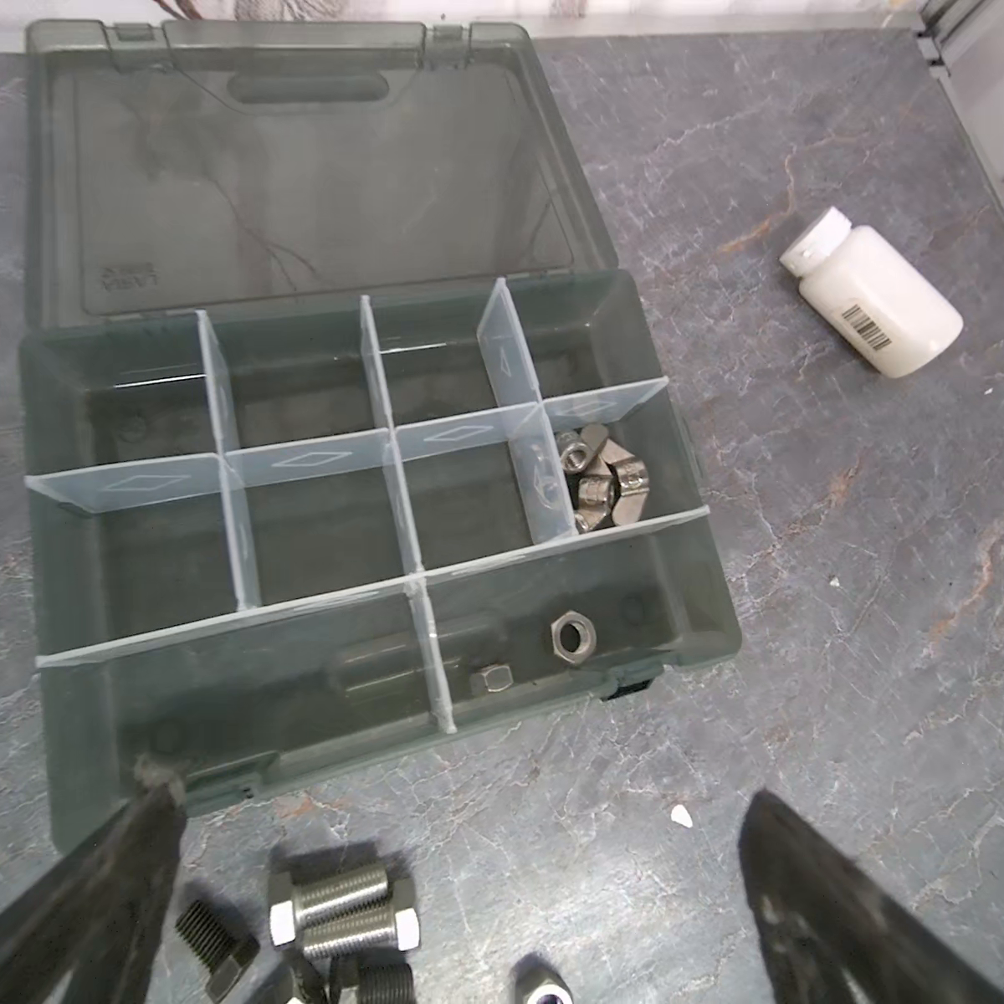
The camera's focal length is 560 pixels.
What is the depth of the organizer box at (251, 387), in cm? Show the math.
Real size ~ 29.6 cm
Edges: (23, 446), (636, 289)
Size in the image = sqrt((636 - 23)**2 + (446 - 289)**2) = 633 px
Distance from the camera = focal length * real size / size in the image = 560 * 29.6 / 633 = 26.2 cm
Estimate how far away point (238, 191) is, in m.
0.322
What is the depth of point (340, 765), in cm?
22.5
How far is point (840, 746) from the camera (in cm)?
31.7
